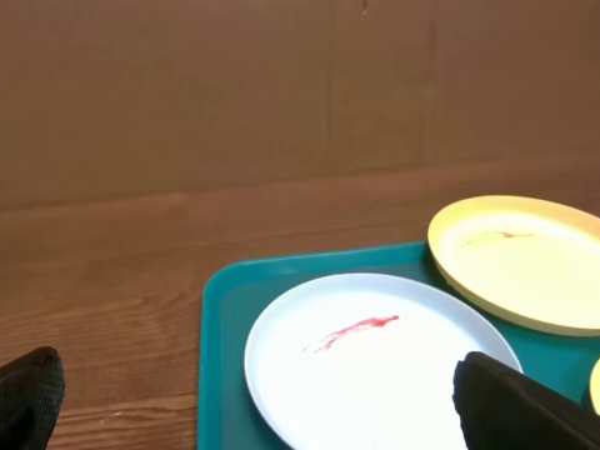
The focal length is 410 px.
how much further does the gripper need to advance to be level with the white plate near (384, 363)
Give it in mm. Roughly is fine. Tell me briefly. It's 154 mm.
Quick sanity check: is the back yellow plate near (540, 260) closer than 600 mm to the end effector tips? Yes.
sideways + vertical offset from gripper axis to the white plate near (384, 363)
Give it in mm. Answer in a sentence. It's 92 mm to the right and 151 mm down in the gripper's frame.
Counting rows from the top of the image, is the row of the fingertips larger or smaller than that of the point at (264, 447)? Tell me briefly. The row number is smaller for the fingertips.
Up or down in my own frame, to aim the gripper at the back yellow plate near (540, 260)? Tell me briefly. You'd move down.
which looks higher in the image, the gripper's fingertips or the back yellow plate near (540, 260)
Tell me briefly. The back yellow plate near (540, 260) is higher in the image.
